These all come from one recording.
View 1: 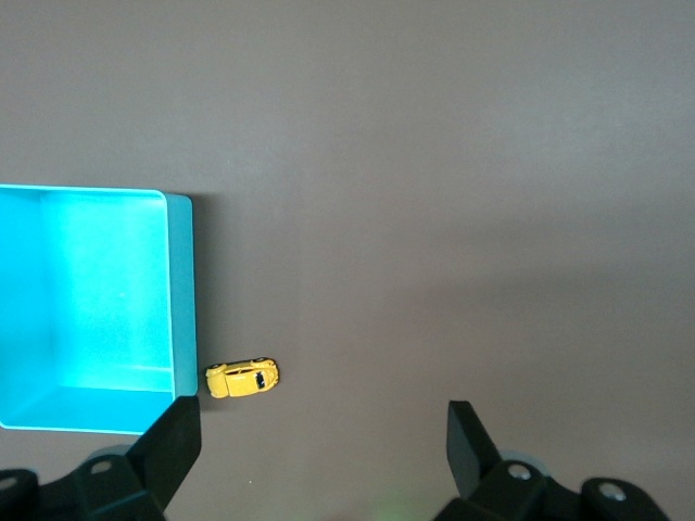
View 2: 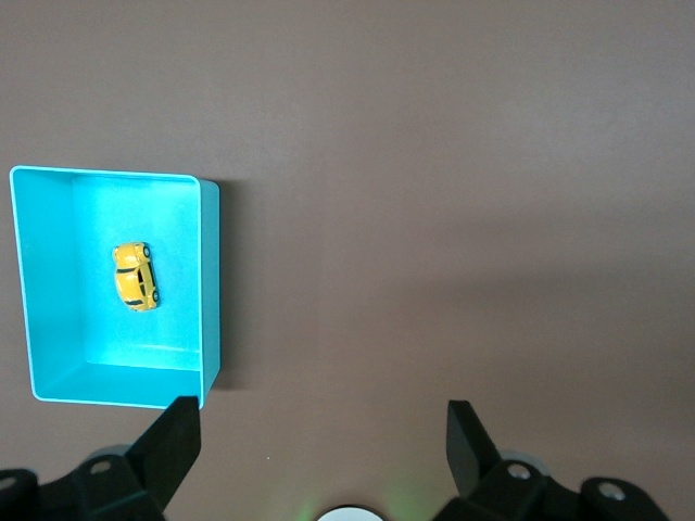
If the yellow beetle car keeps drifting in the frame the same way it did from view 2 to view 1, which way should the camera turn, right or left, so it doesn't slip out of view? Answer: Right
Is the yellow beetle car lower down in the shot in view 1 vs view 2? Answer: Yes
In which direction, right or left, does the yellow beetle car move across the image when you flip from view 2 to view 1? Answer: Right
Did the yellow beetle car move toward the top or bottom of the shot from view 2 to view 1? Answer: Bottom
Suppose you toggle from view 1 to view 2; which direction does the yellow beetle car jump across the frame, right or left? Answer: Left
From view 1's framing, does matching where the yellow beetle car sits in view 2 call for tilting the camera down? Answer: Yes
